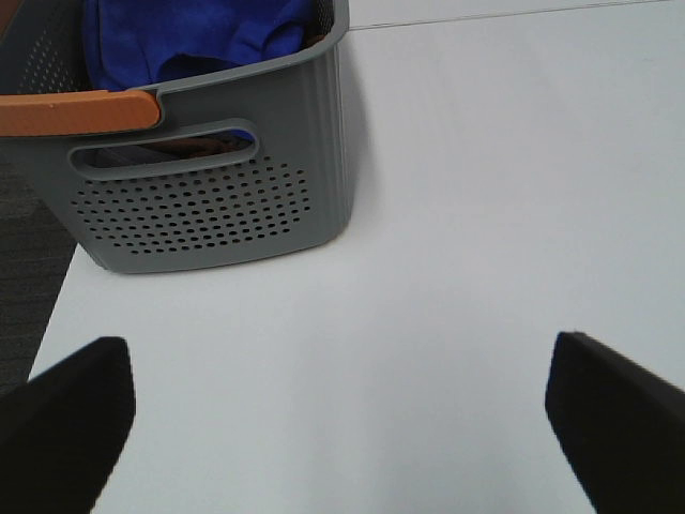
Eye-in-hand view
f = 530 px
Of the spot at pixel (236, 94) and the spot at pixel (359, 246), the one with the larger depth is the spot at pixel (359, 246).
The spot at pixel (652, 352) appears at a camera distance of 38 cm.
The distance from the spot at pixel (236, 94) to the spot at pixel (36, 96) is 11 cm.
